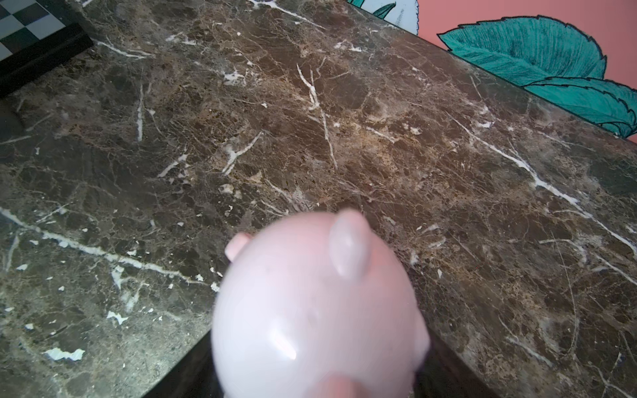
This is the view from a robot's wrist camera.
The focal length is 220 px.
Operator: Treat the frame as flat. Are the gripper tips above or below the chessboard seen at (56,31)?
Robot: Below
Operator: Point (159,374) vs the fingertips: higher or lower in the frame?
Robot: Lower
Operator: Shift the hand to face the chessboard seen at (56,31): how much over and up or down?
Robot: Left by 325 mm / up by 145 mm
